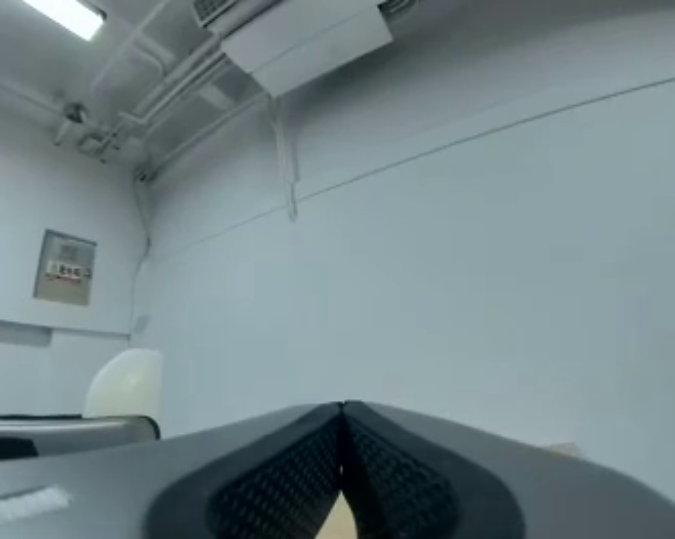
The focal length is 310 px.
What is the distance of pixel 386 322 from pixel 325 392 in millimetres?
461

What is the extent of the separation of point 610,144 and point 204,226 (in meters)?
2.461

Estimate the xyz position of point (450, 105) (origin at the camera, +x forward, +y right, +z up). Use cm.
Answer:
(140.5, 57.2, 83.8)

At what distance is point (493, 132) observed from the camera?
1.261m

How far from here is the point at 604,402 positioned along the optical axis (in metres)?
0.860

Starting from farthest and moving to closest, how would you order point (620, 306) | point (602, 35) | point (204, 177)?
1. point (204, 177)
2. point (602, 35)
3. point (620, 306)

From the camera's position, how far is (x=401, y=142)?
1.500m

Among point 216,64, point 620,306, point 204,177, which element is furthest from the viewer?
point 204,177

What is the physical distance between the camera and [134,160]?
2497mm

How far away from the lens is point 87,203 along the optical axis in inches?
87.05

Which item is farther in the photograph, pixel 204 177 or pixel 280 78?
pixel 204 177

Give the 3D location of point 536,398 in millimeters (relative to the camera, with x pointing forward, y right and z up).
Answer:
(999, 743, -495)

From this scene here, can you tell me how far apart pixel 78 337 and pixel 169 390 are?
2.788 feet

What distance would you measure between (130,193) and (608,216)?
134.30 inches

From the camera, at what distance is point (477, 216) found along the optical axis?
4.084 feet

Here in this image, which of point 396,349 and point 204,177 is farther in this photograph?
point 204,177

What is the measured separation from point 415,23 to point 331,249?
1559 mm

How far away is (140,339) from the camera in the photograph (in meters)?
2.365

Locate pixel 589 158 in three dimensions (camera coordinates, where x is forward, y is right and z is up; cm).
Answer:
(102.4, 105.2, 45.7)

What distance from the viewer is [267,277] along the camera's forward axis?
1.777 metres

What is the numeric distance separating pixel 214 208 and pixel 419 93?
1584mm

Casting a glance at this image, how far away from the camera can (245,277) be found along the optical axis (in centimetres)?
187.2

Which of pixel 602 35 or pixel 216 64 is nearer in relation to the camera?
pixel 602 35
